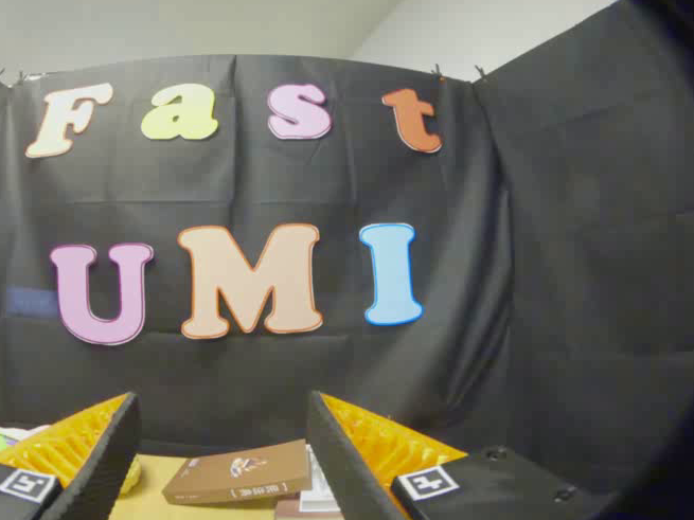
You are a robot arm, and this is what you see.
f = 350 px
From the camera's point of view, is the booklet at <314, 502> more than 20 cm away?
Yes
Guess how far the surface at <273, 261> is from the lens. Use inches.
35.0 in
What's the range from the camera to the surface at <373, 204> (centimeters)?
97.8 cm
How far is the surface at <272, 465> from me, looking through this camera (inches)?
20.0 in
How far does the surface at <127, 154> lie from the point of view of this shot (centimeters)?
85.3 cm
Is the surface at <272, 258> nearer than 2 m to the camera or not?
Yes
